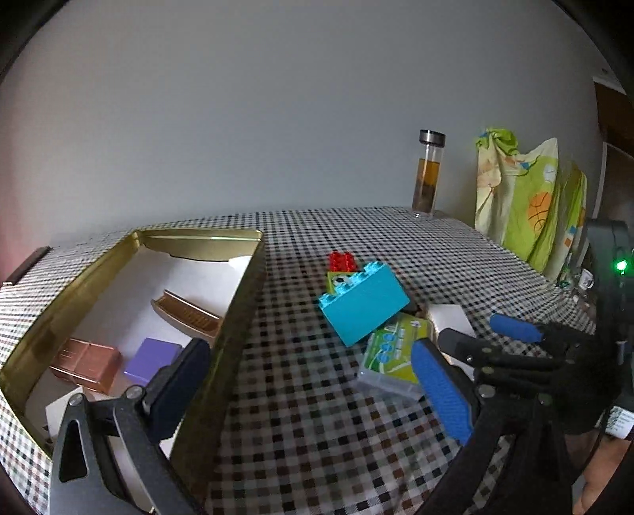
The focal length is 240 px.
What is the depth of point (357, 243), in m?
0.378
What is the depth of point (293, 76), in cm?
36.7
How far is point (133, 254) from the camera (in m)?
0.268
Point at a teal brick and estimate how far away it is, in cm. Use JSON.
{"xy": [362, 307], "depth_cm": 18.0}
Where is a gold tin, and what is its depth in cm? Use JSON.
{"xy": [237, 300], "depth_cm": 17.3}
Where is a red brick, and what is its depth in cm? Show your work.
Pixel: (341, 262)
Edge pixels: (328, 261), (355, 261)
Span in the image = 355 - 328 = 27 px
Actual span ≈ 3.2 cm
Distance from the camera = focal length · actual span / span in the image = 240 · 3.2 / 27 = 28.4 cm
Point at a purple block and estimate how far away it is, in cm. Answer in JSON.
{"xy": [152, 358], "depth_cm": 13.9}
